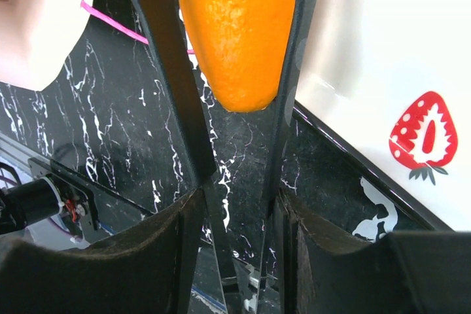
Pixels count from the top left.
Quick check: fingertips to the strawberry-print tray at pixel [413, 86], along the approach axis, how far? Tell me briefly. Around 0.031 m to go.
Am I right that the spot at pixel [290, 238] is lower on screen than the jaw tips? Yes.
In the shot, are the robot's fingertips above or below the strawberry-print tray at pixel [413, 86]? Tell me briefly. In the shot, the robot's fingertips are below the strawberry-print tray at pixel [413, 86].
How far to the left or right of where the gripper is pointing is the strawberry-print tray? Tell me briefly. About 0.087 m to the right.
